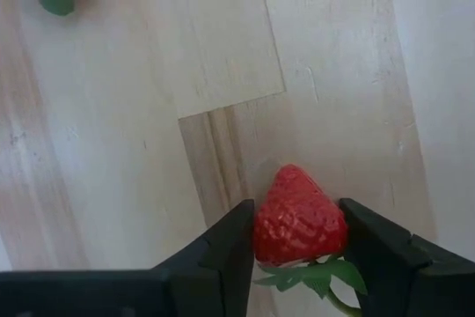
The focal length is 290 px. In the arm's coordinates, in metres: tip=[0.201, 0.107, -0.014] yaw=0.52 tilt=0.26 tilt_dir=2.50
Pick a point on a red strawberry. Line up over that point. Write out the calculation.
Red strawberry: pixel (300, 224)
Spot straight below the gripper: (297, 208)
Error right in the picture ≈ 0.001 m
Error up in the picture ≈ 0.002 m
Picture right, in the arm's axes = (cos(yaw), sin(yaw)) = (cos(0.52), sin(0.52)) = (0.868, 0.497)
Picture up, in the arm's axes = (-sin(yaw), cos(yaw)) = (-0.497, 0.868)
Move = error right × picture right + error up × picture up = 0.001 × (0.868, 0.497) + 0.002 × (-0.497, 0.868) = (0.000, 0.002) m
Target = tip + move = (0.201, 0.107) + (0.000, 0.002) = (0.201, 0.109) m
Length of the move = √(0.000² + 0.002²) = 0.002 m
Lined up before moving (within 0.02 m)? 0.002 < 0.02, so yes
